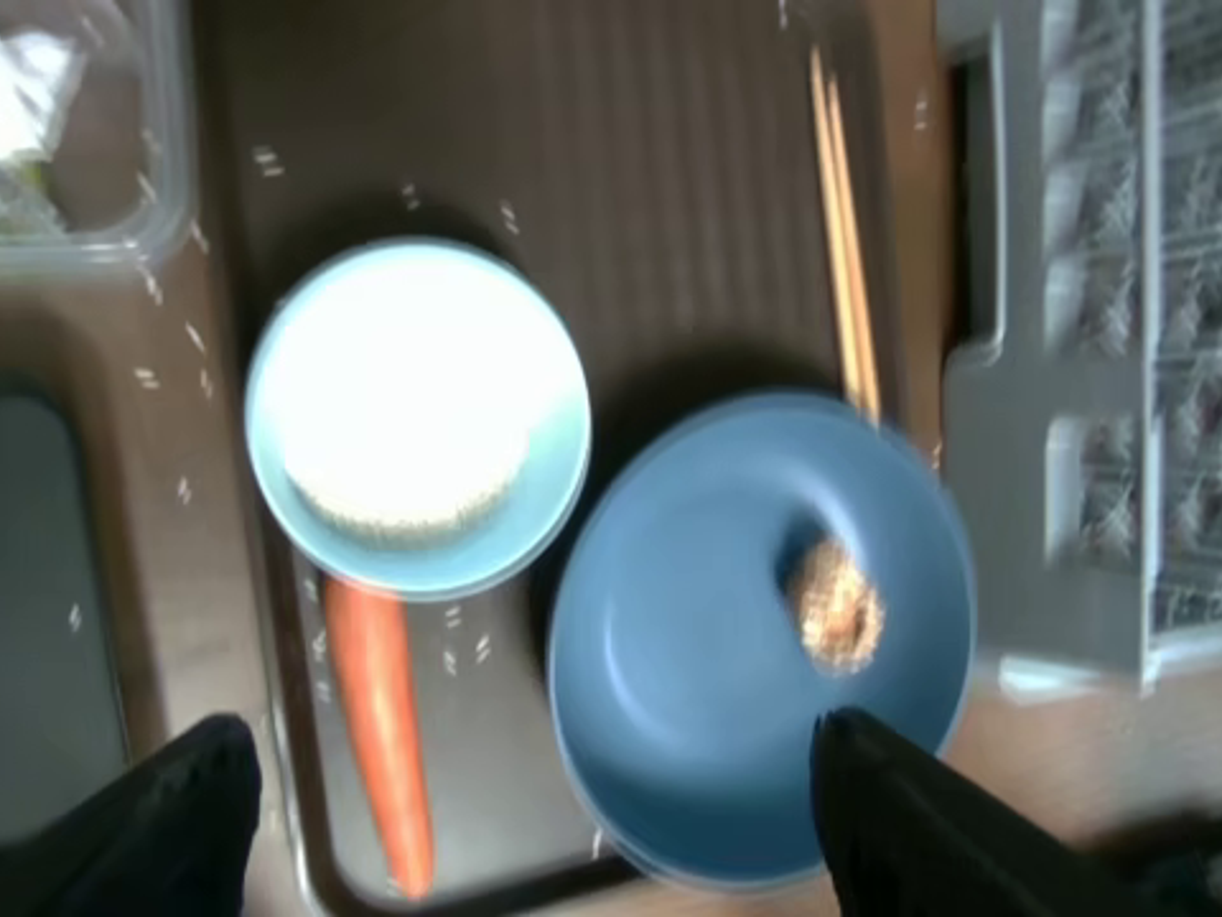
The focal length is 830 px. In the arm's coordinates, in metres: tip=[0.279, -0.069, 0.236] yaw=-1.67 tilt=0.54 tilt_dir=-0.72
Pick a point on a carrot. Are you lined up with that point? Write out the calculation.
Carrot: at (362, 612)
Spot straight below the gripper: (340, 542)
Gap right in the picture ~ 0.010 m
Gap up in the picture ~ -0.027 m
Picture right, in the arm's axes = (cos(yaw), sin(yaw)) = (cos(-1.67), sin(-1.67)) = (-0.099, -0.995)
Picture up, in the arm's axes = (-sin(yaw), cos(yaw)) = (0.995, -0.099)
Move = gap right * picture right + gap up * picture up = 0.010 * (-0.099, -0.995) + (-0.027) * (0.995, -0.099) = (-0.028, -0.007) m
New position = tip + move = (0.279, -0.069) + (-0.028, -0.007) = (0.251, -0.076) m
Distance to move = sqrt((-0.028)**2 + (-0.007)**2) = 0.029 m
Lined up (within 0.02 m)? 0.029 >= 0.02, so no
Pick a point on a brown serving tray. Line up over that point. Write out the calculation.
Brown serving tray: at (566, 131)
Spot straight below the gripper: (340, 542)
Gap right in the picture ~ 0.096 m
Gap up in the picture ~ 0.165 m
Picture right, in the arm's axes = (cos(yaw), sin(yaw)) = (cos(-1.67), sin(-1.67)) = (-0.099, -0.995)
Picture up, in the arm's axes = (-sin(yaw), cos(yaw)) = (0.995, -0.099)
Move = gap right * picture right + gap up * picture up = 0.096 * (-0.099, -0.995) + 0.165 * (0.995, -0.099) = (0.155, -0.112) m
New position = tip + move = (0.279, -0.069) + (0.155, -0.112) = (0.434, -0.181) m
Distance to move = sqrt(0.155**2 + (-0.112)**2) = 0.191 m
Already lined up (within 0.02 m)? 0.191 >= 0.02, so no
